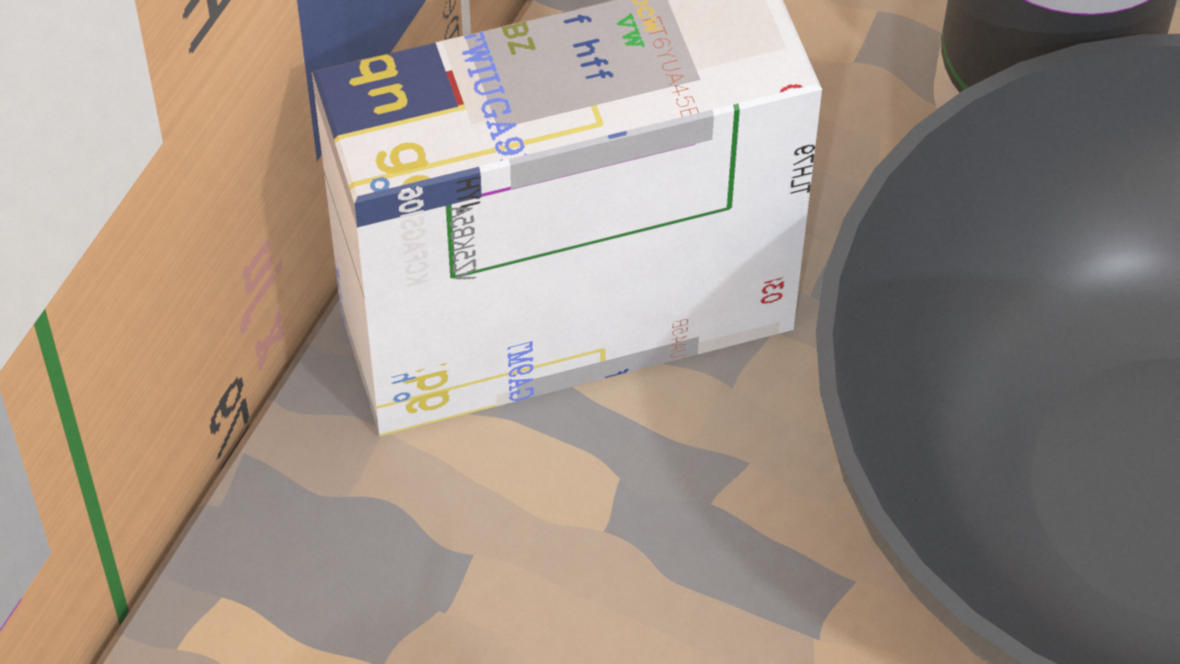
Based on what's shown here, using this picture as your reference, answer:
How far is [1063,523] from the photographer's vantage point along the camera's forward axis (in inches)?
21.56

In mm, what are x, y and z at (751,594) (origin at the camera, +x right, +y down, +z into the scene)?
(30, 49, 544)

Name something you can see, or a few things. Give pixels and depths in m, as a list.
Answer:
- box (566,199): 0.514 m

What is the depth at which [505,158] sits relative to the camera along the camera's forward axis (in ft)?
1.64

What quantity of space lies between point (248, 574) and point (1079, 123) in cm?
18.1

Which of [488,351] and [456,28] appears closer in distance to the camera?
[488,351]

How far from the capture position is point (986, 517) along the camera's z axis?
54.7 cm

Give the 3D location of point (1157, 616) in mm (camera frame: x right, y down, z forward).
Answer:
(105, 53, 537)

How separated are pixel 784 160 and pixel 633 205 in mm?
29

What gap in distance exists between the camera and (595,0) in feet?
2.04

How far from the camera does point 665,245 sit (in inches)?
21.09

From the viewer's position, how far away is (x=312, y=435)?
56.2cm

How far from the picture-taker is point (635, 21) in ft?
1.69

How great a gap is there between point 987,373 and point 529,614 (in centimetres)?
10.1

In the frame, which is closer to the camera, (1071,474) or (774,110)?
(774,110)

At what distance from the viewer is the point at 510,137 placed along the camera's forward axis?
502 mm

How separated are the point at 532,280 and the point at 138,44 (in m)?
0.10

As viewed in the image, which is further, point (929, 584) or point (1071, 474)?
point (1071, 474)
